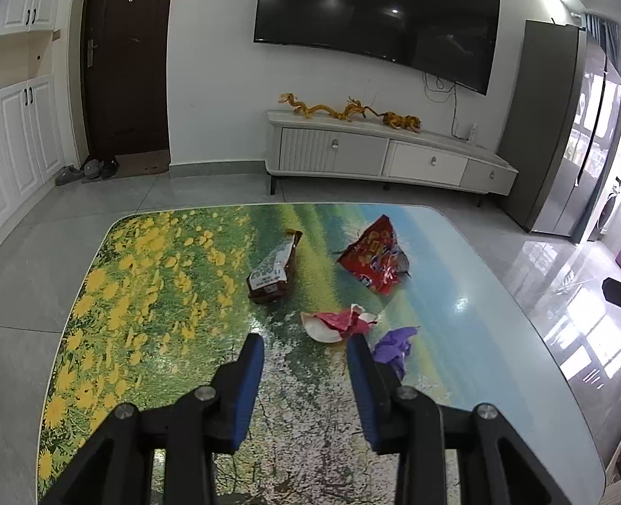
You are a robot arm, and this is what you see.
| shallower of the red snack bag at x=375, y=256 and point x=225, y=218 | the red snack bag at x=375, y=256 |
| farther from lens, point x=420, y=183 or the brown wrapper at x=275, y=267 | point x=420, y=183 |
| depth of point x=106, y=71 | 1.387 metres |
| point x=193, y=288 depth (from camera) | 0.282 metres |
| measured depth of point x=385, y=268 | 0.297 metres |
